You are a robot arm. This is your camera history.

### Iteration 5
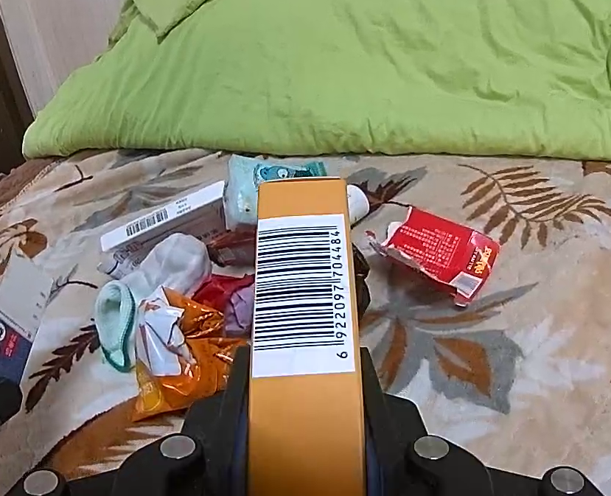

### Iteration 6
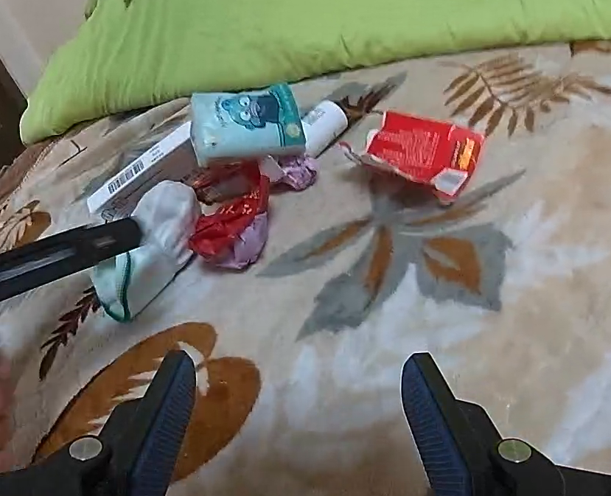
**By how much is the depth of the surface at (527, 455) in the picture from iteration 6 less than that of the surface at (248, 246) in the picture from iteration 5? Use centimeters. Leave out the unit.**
28.3

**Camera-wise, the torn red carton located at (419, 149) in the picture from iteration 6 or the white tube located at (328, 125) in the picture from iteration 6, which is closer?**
torn red carton


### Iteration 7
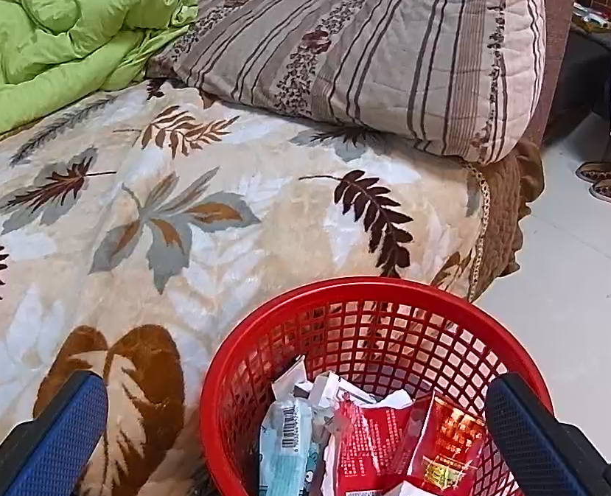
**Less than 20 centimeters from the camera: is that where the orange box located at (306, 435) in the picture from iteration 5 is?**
Yes.

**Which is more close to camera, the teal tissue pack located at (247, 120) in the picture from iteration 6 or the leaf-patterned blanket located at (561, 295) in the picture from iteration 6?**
leaf-patterned blanket

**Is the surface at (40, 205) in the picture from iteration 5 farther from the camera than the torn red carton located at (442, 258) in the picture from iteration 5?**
Yes.

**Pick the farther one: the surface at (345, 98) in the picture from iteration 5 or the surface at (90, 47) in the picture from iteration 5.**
surface at (90, 47) in the picture from iteration 5

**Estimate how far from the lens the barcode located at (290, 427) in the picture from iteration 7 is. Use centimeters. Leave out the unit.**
24.6

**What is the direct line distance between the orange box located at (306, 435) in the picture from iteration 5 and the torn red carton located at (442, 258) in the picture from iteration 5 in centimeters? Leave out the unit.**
25.4

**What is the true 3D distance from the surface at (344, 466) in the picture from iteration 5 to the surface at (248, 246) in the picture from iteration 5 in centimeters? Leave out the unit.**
27.9

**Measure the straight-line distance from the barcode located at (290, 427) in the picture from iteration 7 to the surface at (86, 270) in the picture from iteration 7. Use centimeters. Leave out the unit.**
19.6

